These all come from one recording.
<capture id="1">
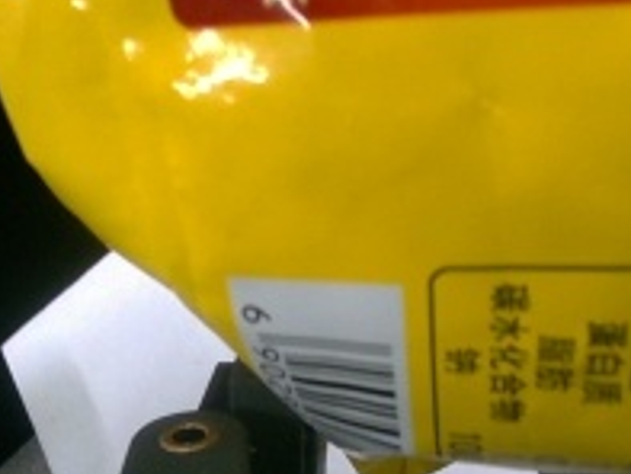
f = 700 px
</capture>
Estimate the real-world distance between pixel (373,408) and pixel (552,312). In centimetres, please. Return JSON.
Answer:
{"estimate_cm": 2}
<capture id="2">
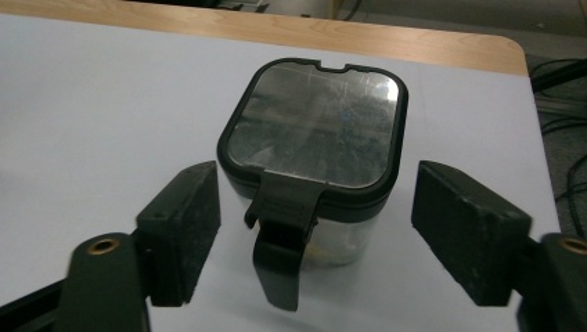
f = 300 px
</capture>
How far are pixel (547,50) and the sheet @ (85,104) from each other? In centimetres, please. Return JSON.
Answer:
{"estimate_cm": 192}
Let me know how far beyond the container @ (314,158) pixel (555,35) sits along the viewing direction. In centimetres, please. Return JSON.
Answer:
{"estimate_cm": 140}
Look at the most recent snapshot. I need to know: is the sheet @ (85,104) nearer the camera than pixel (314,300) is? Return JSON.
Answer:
{"estimate": false}
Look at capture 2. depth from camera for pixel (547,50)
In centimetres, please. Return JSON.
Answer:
{"estimate_cm": 145}
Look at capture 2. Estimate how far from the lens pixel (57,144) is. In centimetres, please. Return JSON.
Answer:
{"estimate_cm": 25}
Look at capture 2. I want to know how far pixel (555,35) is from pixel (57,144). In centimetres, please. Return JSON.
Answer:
{"estimate_cm": 208}
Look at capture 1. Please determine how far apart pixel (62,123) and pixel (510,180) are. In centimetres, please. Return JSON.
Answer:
{"estimate_cm": 4}
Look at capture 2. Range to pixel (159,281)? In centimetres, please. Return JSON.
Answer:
{"estimate_cm": 7}
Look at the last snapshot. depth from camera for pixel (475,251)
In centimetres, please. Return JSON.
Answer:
{"estimate_cm": 7}
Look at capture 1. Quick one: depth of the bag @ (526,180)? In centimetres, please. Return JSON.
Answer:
{"estimate_cm": 6}
